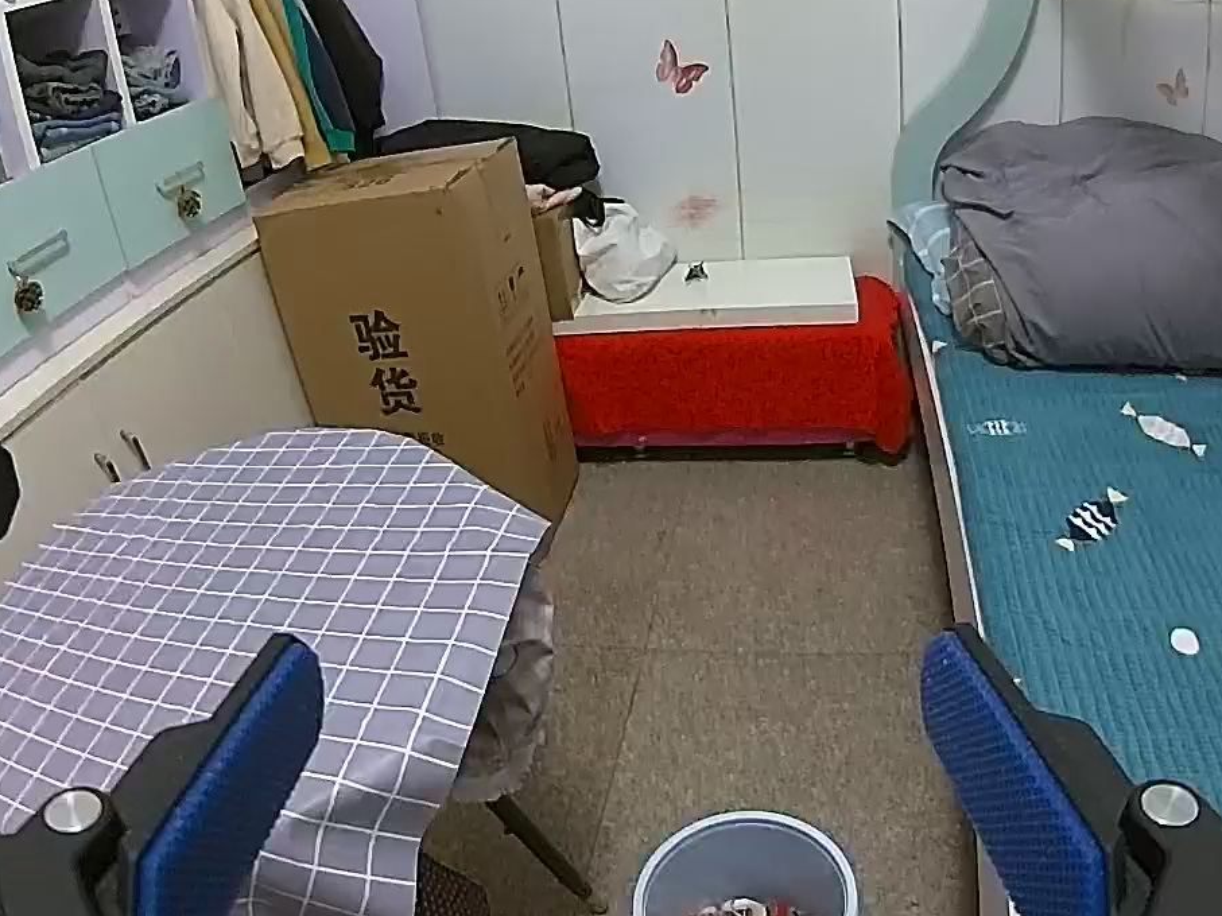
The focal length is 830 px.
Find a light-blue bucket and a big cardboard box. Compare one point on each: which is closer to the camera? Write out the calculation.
Light-blue bucket: pixel (748, 854), depth ≈ 91.6 cm
Big cardboard box: pixel (403, 271), depth ≈ 144.7 cm
Comparison: 91.6 < 144.7
Answer: light-blue bucket
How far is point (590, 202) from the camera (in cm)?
192.2
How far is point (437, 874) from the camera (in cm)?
74.5
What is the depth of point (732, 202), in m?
2.004
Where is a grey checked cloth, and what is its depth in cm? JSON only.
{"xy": [359, 544], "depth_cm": 71.2}
